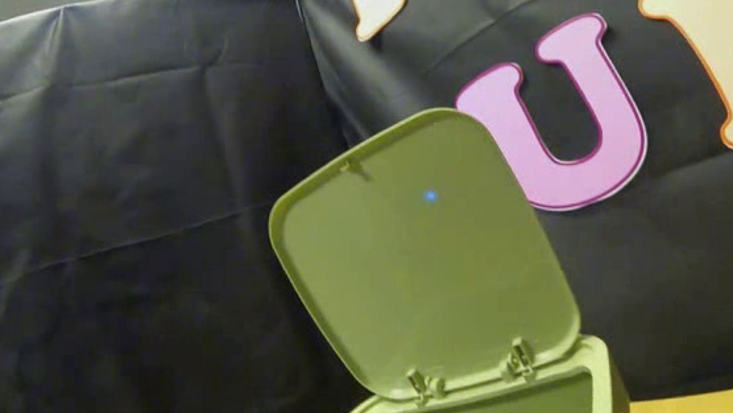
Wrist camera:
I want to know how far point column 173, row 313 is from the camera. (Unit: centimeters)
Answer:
96.7
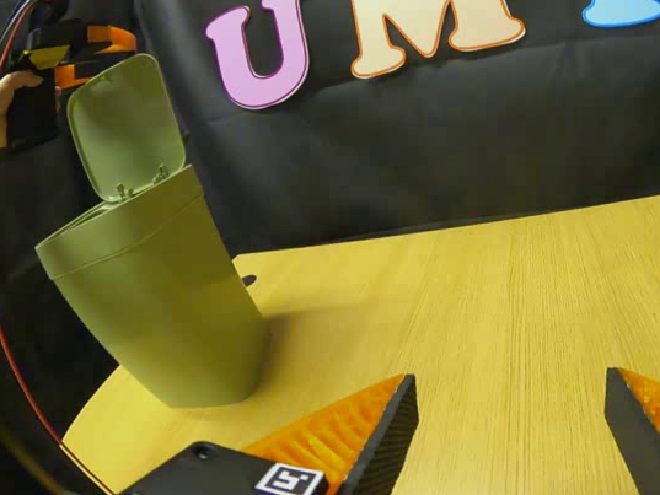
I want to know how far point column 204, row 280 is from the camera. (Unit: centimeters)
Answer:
42.6
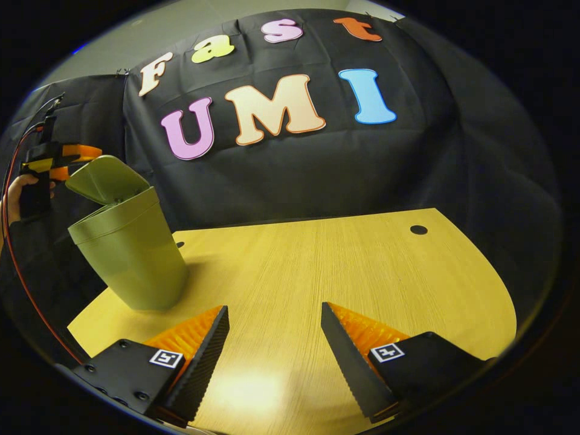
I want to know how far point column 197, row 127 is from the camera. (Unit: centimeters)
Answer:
68.4
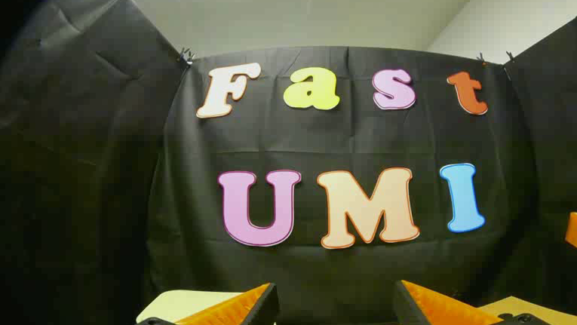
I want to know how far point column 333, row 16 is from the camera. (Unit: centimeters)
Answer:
178.8
